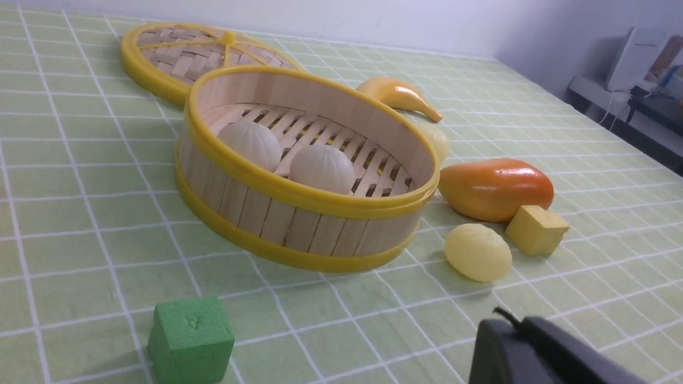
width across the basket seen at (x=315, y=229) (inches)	7.5
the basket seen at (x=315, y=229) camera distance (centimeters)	38.0
